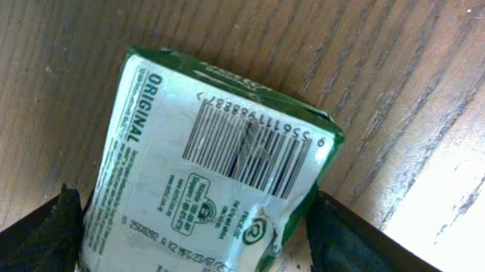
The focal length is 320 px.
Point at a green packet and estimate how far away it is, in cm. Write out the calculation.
Location: (222, 149)
Endpoints: (103, 158), (304, 210)
Size in pixels = √((304 − 103)² + (210 − 158)²) = 208 px
Real size ≈ 4.9 cm
Depth = focal length × real size ÷ size in pixels = 320 × 4.9 ÷ 208 = 7.5 cm
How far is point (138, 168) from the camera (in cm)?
7.5
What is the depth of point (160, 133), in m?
0.073
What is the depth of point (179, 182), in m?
0.074
